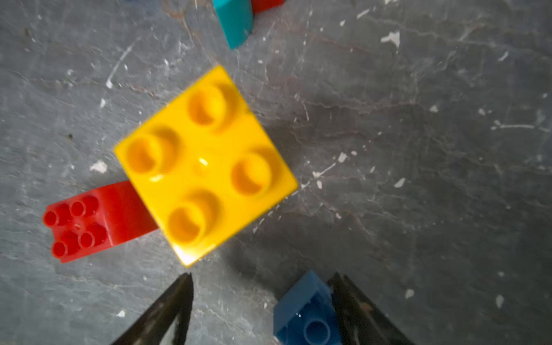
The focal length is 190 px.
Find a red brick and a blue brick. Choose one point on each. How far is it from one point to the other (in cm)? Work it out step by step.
Red brick: pixel (90, 224), depth ~ 10.6 cm
Blue brick: pixel (302, 313), depth ~ 9.5 cm
Offset in the image plane ~ 12.1 cm
Depth offset = 10.6 - 9.5 = 1.1 cm
Straight-line distance = sqrt(offset in the image plane**2 + depth offset**2) = sqrt(12.1**2 + 1.1**2) = 12.1 cm
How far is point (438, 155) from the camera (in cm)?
11.3
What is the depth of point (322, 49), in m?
0.116
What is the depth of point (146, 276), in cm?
12.4
